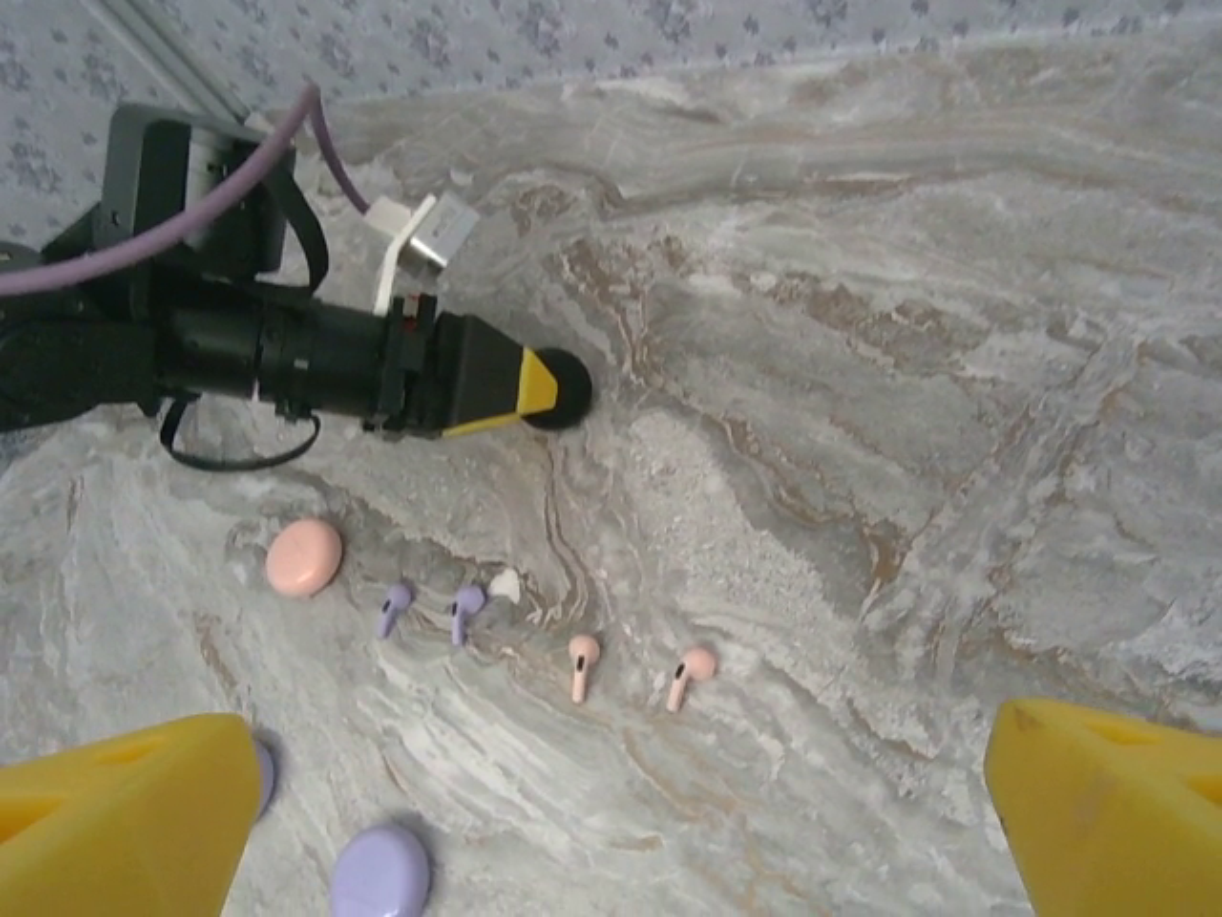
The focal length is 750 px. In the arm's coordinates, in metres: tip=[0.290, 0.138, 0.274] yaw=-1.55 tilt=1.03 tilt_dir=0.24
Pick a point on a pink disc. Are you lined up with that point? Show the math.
Pink disc: pixel (304, 556)
Where the gripper would land if lowered vertically: (838, 857)
Gap right in the image ≈ -0.285 m
Gap up in the image ≈ 0.169 m
Image right, in the arm's axes = (cos(yaw), sin(yaw)) = (cos(-1.55), sin(-1.55)) = (0.021, -1.000)
Image up, in the arm's axes = (-sin(yaw), cos(yaw)) = (1.000, 0.021)
Move = gap right * image right + gap up * image up = -0.285 * (0.021, -1.000) + 0.169 * (1.000, 0.021) = (0.163, 0.289) m
New position = tip + move = (0.290, 0.138) + (0.163, 0.289) = (0.453, 0.427) m
Distance to move = sqrt(0.163^2 + 0.289^2) = 0.332 m
Lined up (within 0.02 m)? 0.332 >= 0.02, so no
